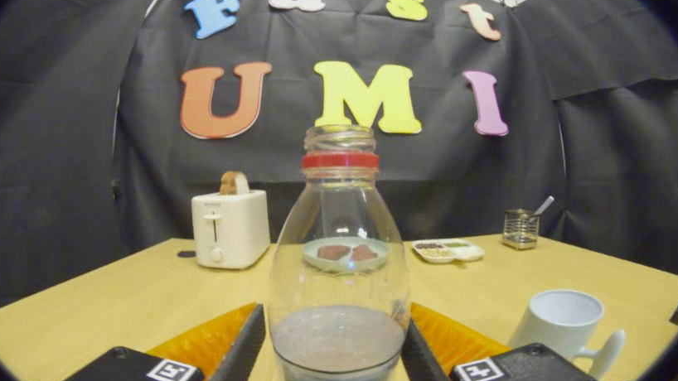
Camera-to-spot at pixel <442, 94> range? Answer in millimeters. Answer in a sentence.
Seen from the camera, the spot at pixel <442, 94> lies at a depth of 885 mm.
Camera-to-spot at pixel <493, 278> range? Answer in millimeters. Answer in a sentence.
Seen from the camera, the spot at pixel <493, 278> lies at a depth of 404 mm.
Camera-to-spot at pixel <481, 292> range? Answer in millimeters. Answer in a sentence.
Seen from the camera, the spot at pixel <481, 292> lies at a depth of 352 mm.
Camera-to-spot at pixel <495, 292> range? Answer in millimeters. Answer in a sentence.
Seen from the camera, the spot at pixel <495, 292> lies at a depth of 344 mm.
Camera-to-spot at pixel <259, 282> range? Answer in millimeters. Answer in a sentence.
Seen from the camera, the spot at pixel <259, 282> lies at a depth of 431 mm.
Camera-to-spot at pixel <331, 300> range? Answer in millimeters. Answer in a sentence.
Seen from the camera, the spot at pixel <331, 300> lies at a depth of 97 mm.
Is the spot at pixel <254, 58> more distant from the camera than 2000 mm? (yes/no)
No.
